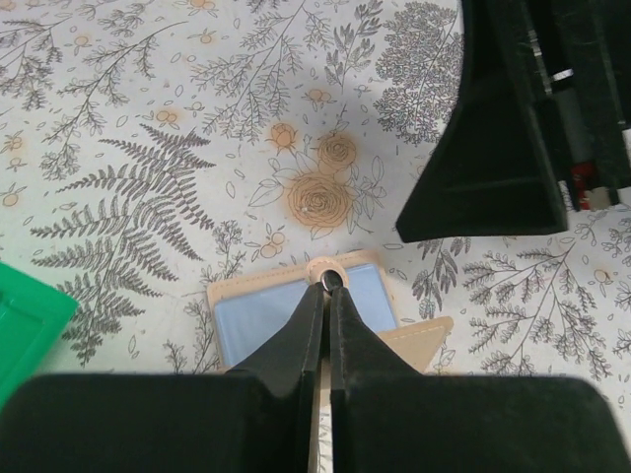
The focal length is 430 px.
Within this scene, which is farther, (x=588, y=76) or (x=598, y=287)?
(x=598, y=287)

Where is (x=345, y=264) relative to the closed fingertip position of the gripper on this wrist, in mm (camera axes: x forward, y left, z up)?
(115, -14, 3)

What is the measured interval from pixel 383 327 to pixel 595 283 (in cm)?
15.0

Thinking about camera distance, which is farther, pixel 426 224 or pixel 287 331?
pixel 426 224

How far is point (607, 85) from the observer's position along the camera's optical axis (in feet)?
0.425

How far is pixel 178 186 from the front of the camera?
27.8 cm

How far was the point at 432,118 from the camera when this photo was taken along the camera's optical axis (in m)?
0.316

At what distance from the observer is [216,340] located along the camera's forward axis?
24.0cm

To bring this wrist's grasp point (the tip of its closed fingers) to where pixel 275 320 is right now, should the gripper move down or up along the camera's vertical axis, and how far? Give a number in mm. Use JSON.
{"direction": "down", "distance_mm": 28}

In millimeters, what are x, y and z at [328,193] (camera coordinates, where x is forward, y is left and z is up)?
(284, -9, 29)

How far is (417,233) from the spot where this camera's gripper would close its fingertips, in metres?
0.080

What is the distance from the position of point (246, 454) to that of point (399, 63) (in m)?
0.349

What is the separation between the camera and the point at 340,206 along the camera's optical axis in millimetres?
280

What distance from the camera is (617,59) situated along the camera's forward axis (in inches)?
5.24

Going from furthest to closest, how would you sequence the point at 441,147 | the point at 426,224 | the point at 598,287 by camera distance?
the point at 598,287 > the point at 426,224 > the point at 441,147

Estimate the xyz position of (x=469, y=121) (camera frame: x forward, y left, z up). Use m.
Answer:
(0.172, -0.064, 0.047)

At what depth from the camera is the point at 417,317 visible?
0.253 meters

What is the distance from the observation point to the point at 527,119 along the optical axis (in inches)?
5.81

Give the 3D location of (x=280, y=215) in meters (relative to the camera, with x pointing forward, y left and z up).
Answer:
(0.274, 0.022, 0.014)

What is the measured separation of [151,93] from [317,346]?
274 mm

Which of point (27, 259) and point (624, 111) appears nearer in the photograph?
point (624, 111)

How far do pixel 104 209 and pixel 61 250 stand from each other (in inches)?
1.33

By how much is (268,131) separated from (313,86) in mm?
54

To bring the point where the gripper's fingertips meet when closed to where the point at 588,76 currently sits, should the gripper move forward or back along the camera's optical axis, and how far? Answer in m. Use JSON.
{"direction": "back", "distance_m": 0.018}

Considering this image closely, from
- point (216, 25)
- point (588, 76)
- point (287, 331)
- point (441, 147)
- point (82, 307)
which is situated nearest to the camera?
point (287, 331)

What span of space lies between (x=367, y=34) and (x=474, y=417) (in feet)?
1.196

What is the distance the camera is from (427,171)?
194mm
